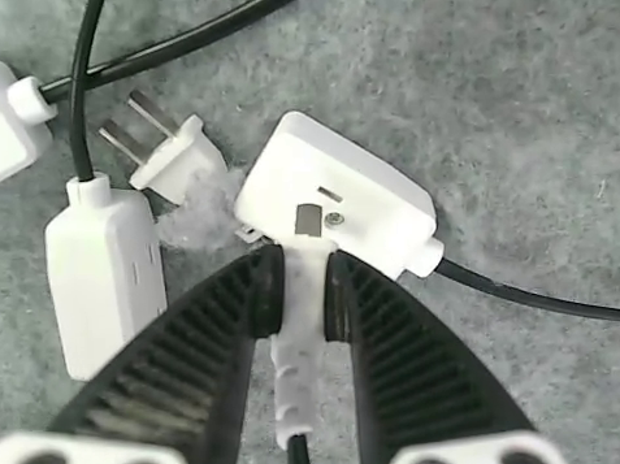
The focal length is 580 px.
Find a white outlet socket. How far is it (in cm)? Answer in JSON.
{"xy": [334, 206], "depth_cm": 15.1}
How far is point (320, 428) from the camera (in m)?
0.207
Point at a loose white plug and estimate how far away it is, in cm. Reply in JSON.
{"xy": [178, 154], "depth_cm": 15.7}
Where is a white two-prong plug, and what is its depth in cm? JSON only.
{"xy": [293, 355], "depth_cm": 13.2}
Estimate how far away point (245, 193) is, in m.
0.152
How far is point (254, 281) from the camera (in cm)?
11.7
